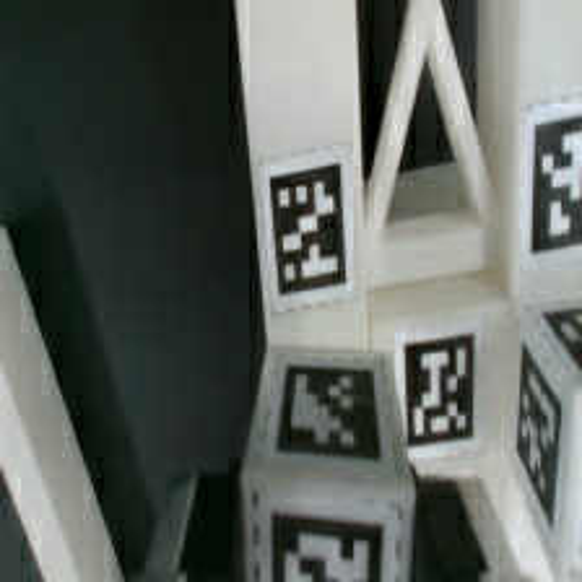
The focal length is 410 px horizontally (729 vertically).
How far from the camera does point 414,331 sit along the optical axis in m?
0.121

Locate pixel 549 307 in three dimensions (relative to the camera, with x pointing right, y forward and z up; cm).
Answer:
(7.1, 11.5, -0.3)

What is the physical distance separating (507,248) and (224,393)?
16.0 cm

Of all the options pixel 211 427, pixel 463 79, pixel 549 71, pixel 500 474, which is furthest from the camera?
pixel 211 427

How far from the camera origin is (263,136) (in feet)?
0.368

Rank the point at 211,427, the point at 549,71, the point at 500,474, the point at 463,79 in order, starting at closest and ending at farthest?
the point at 549,71
the point at 500,474
the point at 463,79
the point at 211,427

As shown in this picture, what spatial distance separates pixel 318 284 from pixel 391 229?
0.027 meters

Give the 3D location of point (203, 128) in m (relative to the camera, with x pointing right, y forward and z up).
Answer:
(-0.046, 0.206, 0.045)

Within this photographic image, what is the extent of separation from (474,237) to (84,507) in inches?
8.94

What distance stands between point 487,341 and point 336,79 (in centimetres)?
6.2

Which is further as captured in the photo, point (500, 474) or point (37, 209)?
point (37, 209)

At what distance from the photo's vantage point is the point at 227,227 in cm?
21.6

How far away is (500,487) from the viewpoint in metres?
0.129

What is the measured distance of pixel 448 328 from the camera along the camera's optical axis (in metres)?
0.121

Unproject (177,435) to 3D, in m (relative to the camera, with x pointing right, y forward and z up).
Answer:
(-0.069, 0.242, -0.049)

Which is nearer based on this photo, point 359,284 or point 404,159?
point 359,284

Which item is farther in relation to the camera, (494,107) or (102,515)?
(102,515)

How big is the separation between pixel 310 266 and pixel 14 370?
7.12 inches

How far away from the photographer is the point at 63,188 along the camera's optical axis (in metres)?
0.216

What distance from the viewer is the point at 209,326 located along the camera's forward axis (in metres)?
0.227

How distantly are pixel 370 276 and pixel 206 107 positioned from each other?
115 mm

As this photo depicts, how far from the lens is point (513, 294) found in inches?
4.62

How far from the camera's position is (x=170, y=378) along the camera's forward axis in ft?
0.771
